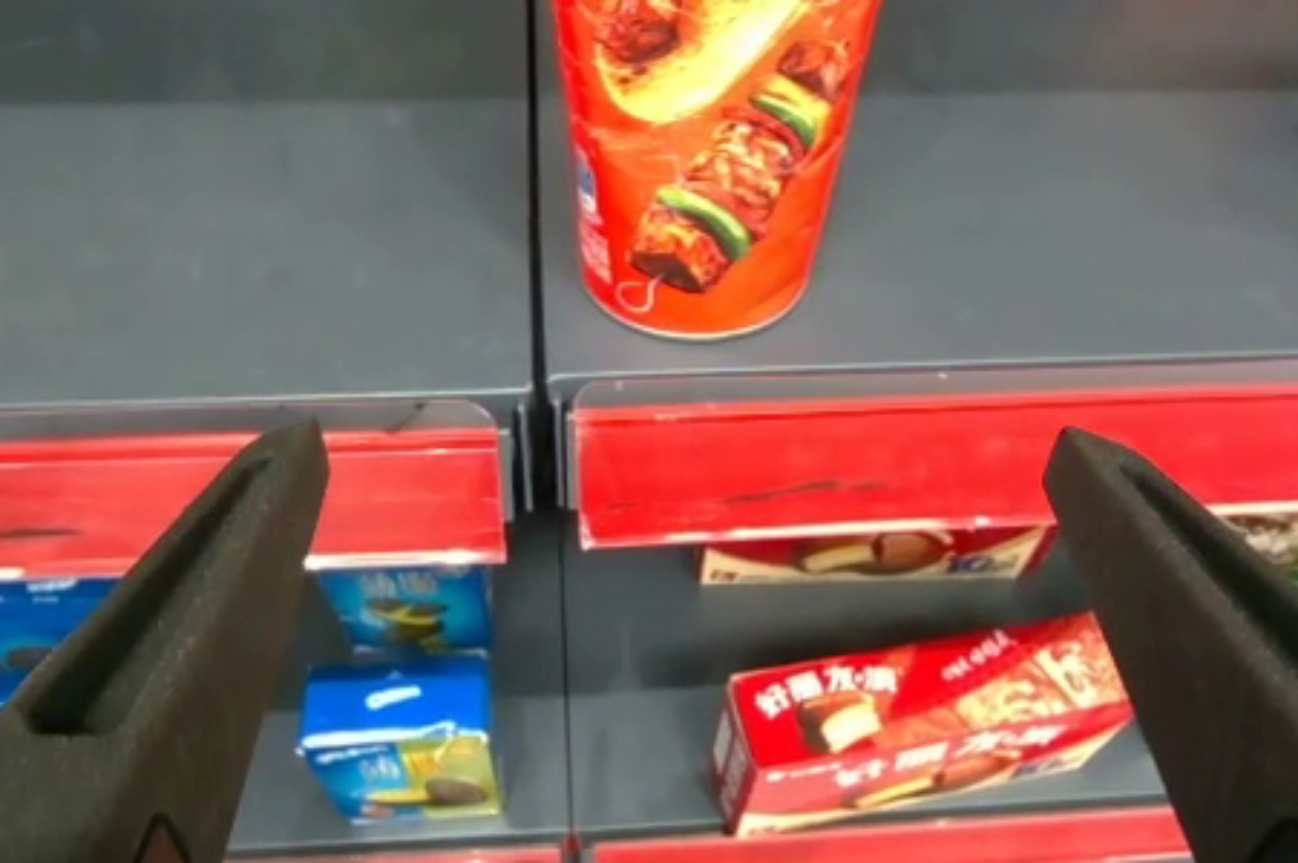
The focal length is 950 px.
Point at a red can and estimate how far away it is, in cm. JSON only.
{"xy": [709, 50], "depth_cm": 18.4}
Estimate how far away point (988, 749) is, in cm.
46.1
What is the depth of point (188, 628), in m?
0.086
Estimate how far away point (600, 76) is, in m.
0.196
